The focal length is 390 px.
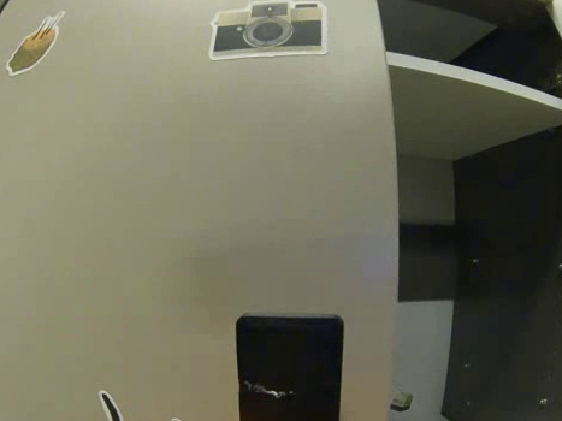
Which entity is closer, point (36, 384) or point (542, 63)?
point (36, 384)

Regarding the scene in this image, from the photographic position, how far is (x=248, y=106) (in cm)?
19.1

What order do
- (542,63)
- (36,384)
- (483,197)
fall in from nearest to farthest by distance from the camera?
(36,384)
(542,63)
(483,197)

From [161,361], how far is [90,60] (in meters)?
0.196

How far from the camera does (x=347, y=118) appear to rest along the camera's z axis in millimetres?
189

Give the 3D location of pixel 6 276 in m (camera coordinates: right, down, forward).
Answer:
(-0.148, 0.030, 0.166)

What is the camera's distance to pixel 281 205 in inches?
7.22

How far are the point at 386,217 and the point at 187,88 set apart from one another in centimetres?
12.7

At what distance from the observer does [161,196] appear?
0.599ft

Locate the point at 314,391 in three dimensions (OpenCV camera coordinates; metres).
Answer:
(0.010, 0.059, 0.100)

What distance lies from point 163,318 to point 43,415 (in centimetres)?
10.3

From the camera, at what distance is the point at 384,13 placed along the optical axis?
40.1 cm

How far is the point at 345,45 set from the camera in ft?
0.638

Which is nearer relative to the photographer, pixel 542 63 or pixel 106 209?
pixel 106 209

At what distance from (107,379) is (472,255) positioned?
459 millimetres

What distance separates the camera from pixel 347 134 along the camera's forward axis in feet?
0.615

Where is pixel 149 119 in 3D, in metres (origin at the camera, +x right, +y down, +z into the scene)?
(-0.067, -0.056, 0.188)

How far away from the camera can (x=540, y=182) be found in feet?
1.118

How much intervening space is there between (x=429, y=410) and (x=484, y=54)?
58.7cm

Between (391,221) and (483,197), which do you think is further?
(483,197)

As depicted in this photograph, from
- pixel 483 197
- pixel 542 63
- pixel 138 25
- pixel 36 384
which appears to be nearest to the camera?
pixel 36 384

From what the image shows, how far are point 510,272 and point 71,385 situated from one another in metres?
0.441

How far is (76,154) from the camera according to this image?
0.182m
